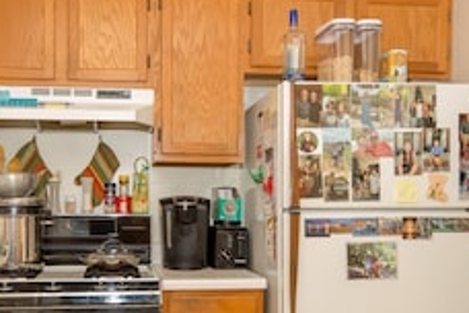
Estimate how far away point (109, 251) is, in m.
2.420
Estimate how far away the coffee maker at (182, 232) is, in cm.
260.2
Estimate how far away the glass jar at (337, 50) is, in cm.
238.5
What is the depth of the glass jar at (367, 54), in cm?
241.8
